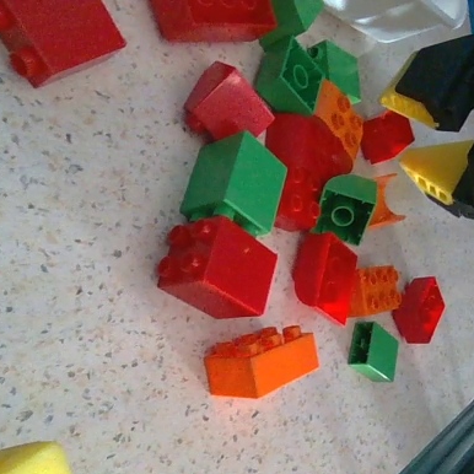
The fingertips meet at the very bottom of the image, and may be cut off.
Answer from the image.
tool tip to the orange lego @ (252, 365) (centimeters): 11.9
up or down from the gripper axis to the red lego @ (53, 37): up
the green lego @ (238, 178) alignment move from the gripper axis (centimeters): left by 3.0, up by 2.2
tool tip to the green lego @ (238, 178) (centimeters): 14.9
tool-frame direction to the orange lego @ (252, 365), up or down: down
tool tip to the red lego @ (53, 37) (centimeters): 17.1
